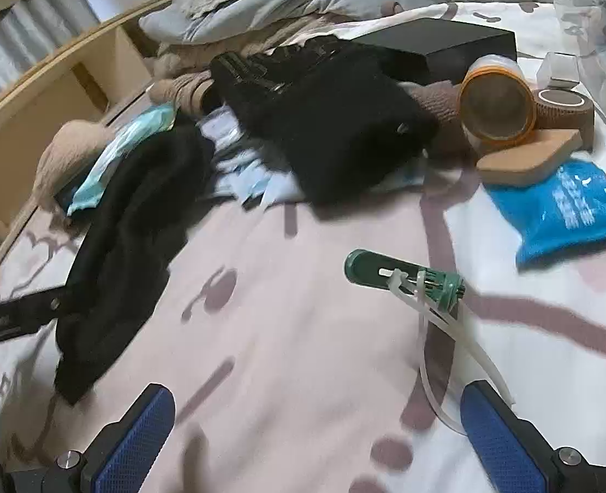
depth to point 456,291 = 97 mm.
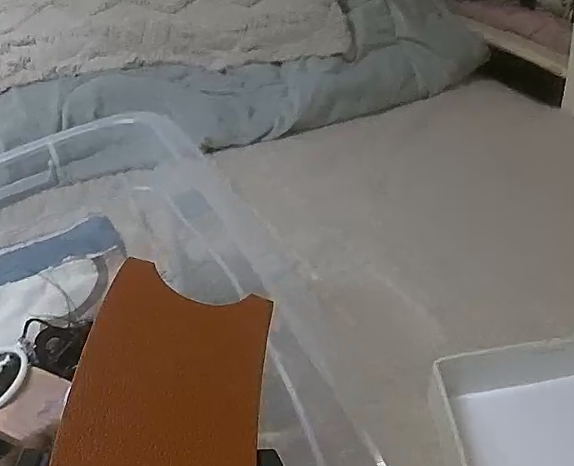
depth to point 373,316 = 440 mm.
